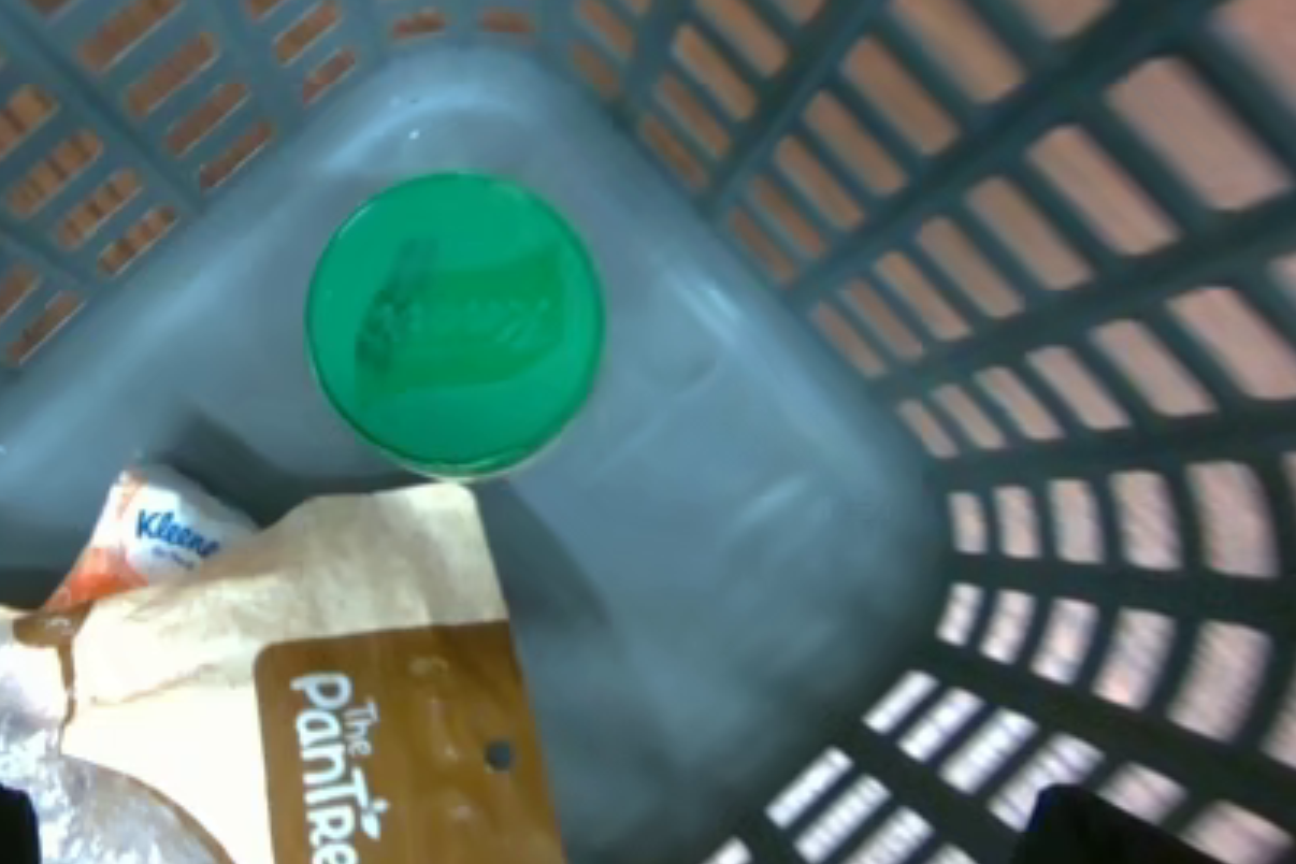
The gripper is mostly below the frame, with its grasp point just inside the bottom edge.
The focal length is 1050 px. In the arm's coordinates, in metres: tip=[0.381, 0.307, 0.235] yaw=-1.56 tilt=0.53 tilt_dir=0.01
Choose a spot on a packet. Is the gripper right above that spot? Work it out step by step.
Packet: pixel (162, 527)
Going straight down, the gripper lands at: (507, 643)
Gap right in the image ≈ -0.093 m
Gap up in the image ≈ 0.029 m
Image right, in the arm's axes = (cos(yaw), sin(yaw)) = (cos(-1.56), sin(-1.56)) = (0.011, -1.000)
Image up, in the arm's axes = (-sin(yaw), cos(yaw)) = (1.000, 0.011)
Move = gap right * image right + gap up * image up = -0.093 * (0.011, -1.000) + 0.029 * (1.000, 0.011) = (0.028, 0.093) m
New position = tip + move = (0.381, 0.307) + (0.028, 0.093) = (0.409, 0.400) m
Distance to move = sqrt(0.028^2 + 0.093^2) = 0.097 m
Lined up (within 0.02 m)? 0.097 >= 0.02, so no
